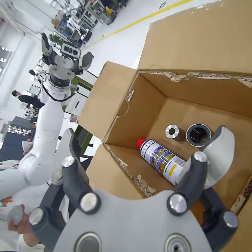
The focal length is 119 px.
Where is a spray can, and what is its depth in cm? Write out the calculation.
Pixel: (162, 160)
Edge pixels: (154, 167), (168, 150)
Apparent span = sqrt((168 - 154)**2 + (167 - 150)**2) = 22 px
True span ~ 5.8 cm
Distance = focal length * true span / apparent span = 119 * 5.8 / 22 = 31.4 cm
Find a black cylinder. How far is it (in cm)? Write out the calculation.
Pixel: (197, 135)
Edge pixels: (191, 145), (205, 125)
Apparent span = sqrt((205 - 191)**2 + (145 - 125)**2) = 24 px
True span ~ 5.5 cm
Distance = focal length * true span / apparent span = 119 * 5.5 / 24 = 27.3 cm
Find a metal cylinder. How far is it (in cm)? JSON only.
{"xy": [173, 133], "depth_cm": 32.5}
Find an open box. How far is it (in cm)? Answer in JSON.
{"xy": [207, 99], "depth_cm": 27.2}
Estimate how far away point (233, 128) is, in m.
0.260
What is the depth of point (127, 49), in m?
2.178
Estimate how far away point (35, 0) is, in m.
3.657
